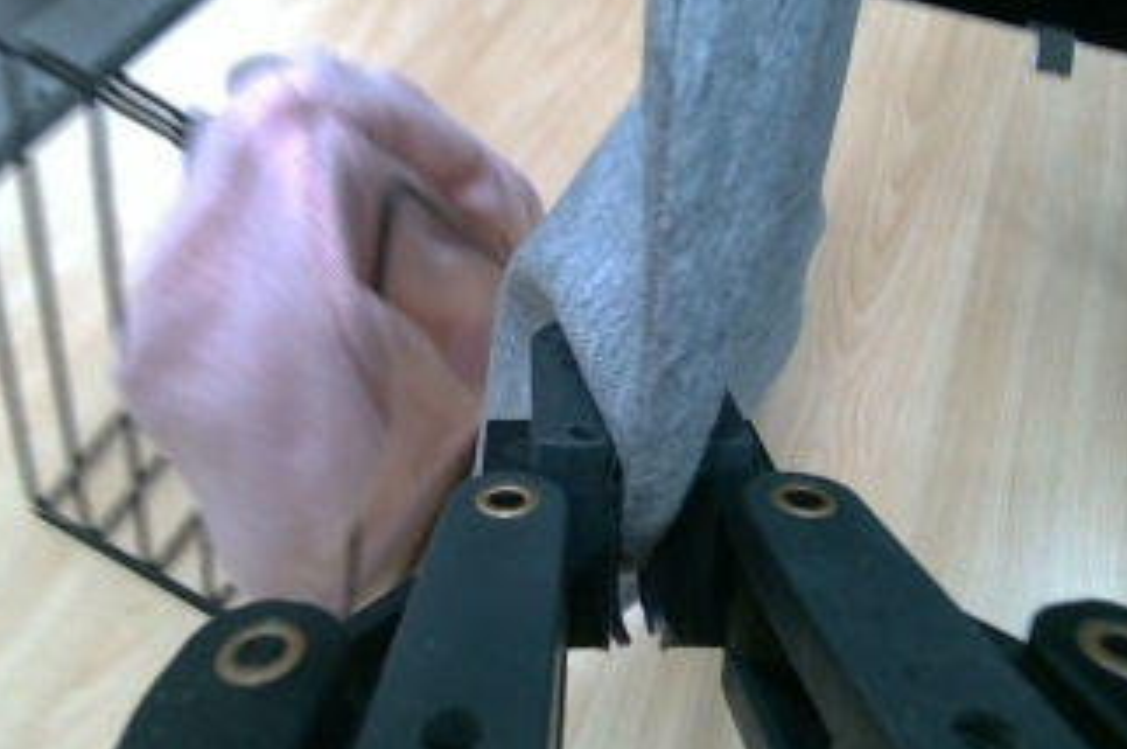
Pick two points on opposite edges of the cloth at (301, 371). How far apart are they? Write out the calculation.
Actual size: about 16.1 cm
Edges: (239, 587), (387, 76)
Size in pixels = sqrt((387 - 239)^2 + (587 - 76)^2) = 532 px
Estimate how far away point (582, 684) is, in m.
0.286
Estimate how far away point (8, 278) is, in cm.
39.4
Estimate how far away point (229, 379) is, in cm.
18.6
